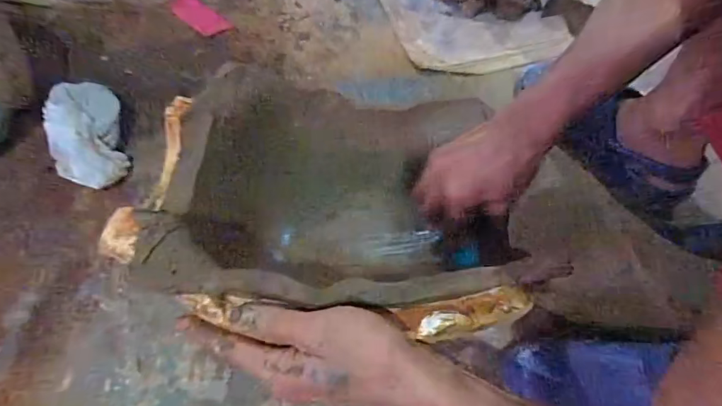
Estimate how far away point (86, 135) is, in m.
0.518
